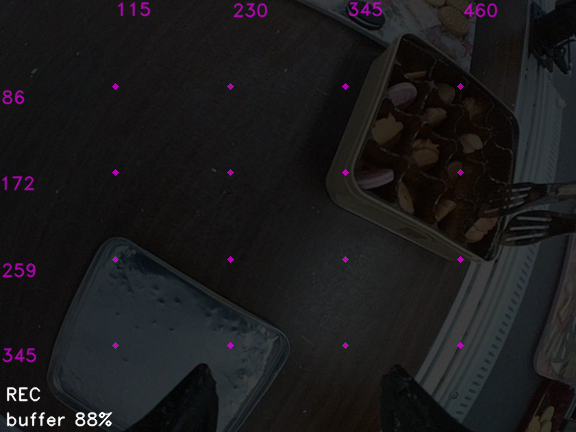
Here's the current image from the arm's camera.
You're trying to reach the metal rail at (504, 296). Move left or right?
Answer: Right
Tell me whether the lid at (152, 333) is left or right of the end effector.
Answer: Left
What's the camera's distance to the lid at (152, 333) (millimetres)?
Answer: 233 millimetres
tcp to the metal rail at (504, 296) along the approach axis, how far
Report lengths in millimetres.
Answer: 198 millimetres
